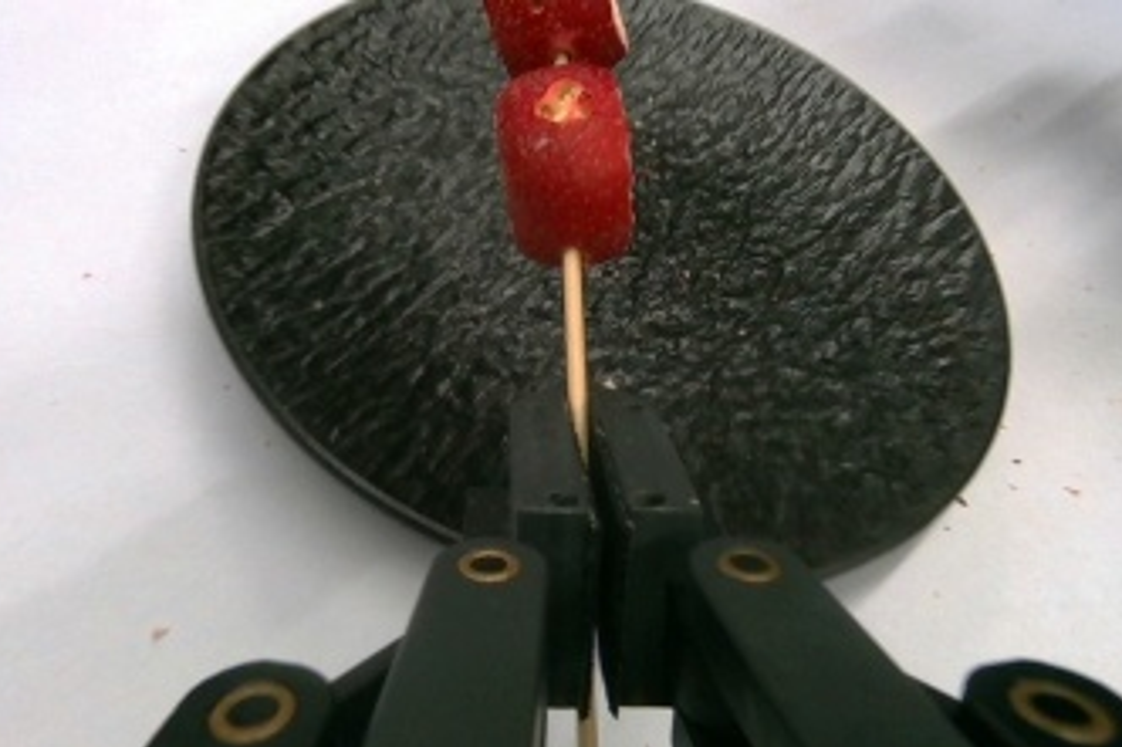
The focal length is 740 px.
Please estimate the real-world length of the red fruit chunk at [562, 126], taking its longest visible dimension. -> 2.5 centimetres
